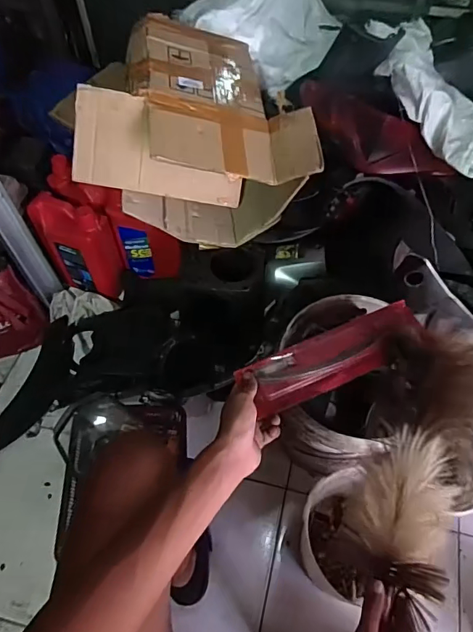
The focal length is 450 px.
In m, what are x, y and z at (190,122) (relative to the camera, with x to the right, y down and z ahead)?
(-0.084, -0.351, 0.833)

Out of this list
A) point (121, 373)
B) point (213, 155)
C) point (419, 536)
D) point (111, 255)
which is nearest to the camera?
point (419, 536)

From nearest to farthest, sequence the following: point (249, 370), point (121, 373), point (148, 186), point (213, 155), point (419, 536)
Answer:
point (419, 536) → point (249, 370) → point (213, 155) → point (148, 186) → point (121, 373)

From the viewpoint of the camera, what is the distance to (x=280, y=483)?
1.117m

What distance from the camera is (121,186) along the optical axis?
0.867m

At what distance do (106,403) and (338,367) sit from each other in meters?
0.747

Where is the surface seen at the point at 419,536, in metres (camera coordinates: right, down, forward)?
(0.215, 0.261, 0.520)

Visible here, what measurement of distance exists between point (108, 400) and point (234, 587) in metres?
0.537

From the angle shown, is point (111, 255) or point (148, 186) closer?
point (148, 186)

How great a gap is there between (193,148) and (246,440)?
0.518m

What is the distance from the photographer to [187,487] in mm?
467

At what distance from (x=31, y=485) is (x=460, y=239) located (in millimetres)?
1292

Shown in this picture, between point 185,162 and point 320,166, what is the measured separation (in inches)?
9.57

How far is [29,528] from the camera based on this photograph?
1075 millimetres

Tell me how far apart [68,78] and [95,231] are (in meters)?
0.739

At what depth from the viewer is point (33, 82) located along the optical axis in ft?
5.101

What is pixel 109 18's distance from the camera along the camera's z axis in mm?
1514

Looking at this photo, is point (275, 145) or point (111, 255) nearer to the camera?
point (275, 145)

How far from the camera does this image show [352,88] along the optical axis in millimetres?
1030

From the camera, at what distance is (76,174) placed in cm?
84.1

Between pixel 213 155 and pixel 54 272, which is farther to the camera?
pixel 54 272

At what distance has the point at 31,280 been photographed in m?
1.295

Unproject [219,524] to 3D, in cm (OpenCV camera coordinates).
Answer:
(-3.8, 48.9, 103.6)
